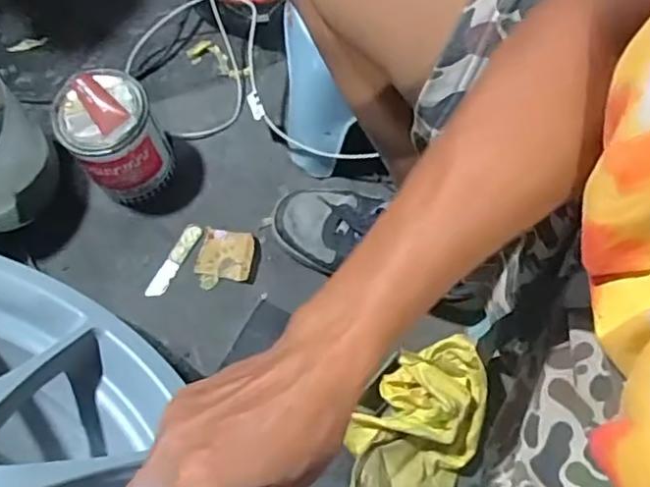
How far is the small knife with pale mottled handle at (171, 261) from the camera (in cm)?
73.5
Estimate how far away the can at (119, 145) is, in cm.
70.6
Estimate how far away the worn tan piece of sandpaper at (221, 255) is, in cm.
73.3
